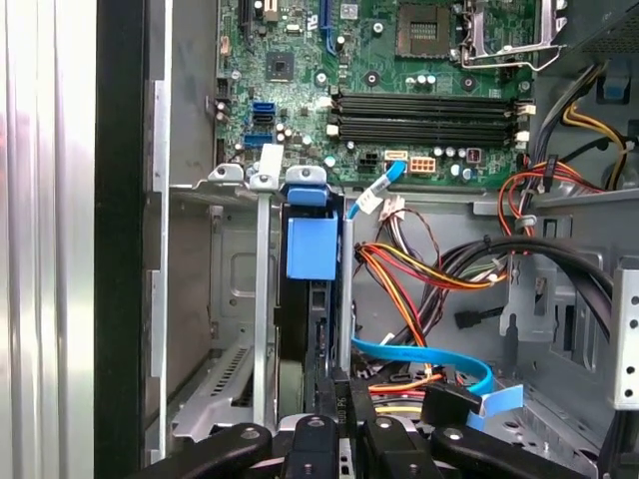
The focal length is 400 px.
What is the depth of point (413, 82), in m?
0.305
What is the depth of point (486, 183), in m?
0.308
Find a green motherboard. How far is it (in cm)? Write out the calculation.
Location: (324, 65)
Edges: (218, 88), (531, 95)
Apparent size = sqrt((531 - 218)^2 + (95 - 88)^2) = 313 px
True size: about 24.2 cm
Distance = focal length * true size / apparent size = 400 * 24.2 / 313 = 30.9 cm
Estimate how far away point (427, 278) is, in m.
0.252
